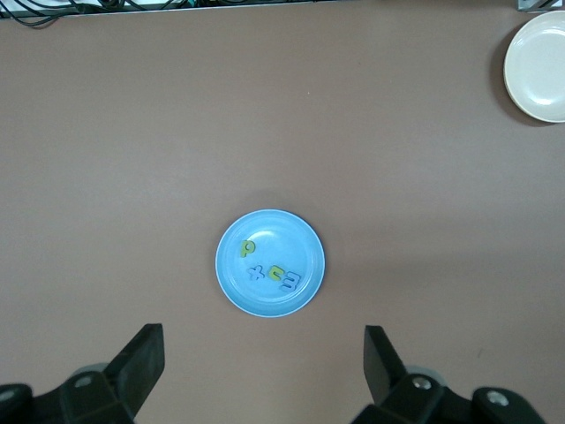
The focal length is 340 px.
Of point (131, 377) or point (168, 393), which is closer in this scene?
point (131, 377)

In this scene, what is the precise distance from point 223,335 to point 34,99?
568mm

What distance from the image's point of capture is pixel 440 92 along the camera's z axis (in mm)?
642

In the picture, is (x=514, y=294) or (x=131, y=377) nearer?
(x=131, y=377)

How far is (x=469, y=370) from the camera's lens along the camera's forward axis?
2.168 ft

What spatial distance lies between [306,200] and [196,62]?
329 millimetres

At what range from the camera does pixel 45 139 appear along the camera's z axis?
63.7cm

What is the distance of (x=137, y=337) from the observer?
13.5 cm

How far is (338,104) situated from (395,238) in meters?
0.276

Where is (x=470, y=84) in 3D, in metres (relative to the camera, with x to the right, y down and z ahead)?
(0.351, -0.249, 0.642)

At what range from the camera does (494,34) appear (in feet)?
2.095

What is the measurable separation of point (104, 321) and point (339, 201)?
504 millimetres

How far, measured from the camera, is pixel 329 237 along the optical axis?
2.128ft

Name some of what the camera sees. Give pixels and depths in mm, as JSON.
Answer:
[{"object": "green letter", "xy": [248, 249], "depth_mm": 641}]

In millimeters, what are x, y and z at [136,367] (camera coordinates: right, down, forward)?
(-54, 55, 124)

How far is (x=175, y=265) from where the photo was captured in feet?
2.126

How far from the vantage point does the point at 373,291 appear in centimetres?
65.4

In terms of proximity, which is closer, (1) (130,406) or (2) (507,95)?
(1) (130,406)
